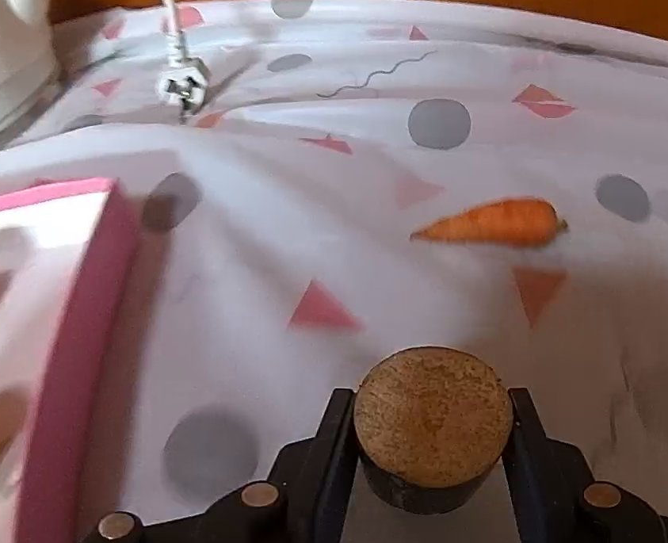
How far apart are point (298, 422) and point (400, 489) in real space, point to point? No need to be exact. 2 inches
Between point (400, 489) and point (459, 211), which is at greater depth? point (459, 211)
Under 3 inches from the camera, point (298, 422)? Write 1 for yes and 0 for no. 0
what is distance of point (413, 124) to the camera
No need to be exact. 9 inches
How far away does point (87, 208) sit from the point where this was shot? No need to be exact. 8 inches
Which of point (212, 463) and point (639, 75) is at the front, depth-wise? point (212, 463)
